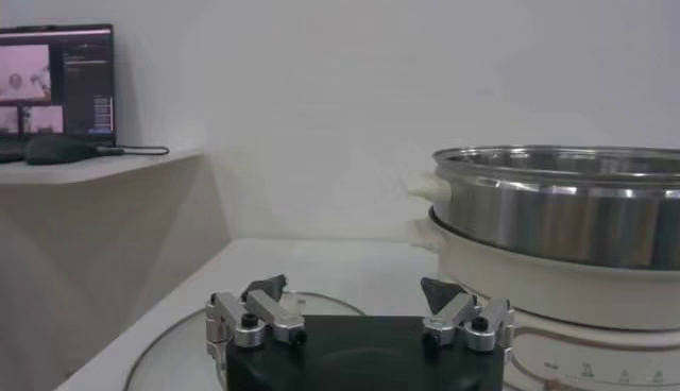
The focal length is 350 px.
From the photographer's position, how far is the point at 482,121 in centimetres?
71.5

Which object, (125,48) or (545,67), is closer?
(545,67)

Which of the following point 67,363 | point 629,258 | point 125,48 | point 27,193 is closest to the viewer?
point 629,258

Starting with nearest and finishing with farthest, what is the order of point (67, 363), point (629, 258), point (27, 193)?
point (629, 258), point (27, 193), point (67, 363)

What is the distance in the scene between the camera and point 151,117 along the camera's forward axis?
800 millimetres

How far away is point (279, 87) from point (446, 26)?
363 millimetres

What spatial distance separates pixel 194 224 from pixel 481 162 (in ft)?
2.155

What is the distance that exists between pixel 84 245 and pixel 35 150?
0.470 meters

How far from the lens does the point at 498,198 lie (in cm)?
31.6

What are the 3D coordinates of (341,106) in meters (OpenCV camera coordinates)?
(0.000, -0.192, 0.744)

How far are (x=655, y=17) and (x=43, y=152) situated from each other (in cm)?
106.0

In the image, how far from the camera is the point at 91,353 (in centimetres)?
96.2

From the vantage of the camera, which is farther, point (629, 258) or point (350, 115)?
point (350, 115)

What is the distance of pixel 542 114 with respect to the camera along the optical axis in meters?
0.699

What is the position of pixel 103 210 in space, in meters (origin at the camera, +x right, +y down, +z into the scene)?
(-0.592, 0.034, 0.862)

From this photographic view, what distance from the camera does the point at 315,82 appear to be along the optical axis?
0.741 m

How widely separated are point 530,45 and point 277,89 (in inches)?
20.39

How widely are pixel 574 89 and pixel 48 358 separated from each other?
148.5 cm

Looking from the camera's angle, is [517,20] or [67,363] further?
[67,363]

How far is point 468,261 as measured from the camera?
36.1cm

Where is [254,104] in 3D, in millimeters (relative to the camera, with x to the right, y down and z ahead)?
(-191, -202, 766)

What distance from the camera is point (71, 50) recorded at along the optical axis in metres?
0.758

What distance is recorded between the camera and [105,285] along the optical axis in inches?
35.64
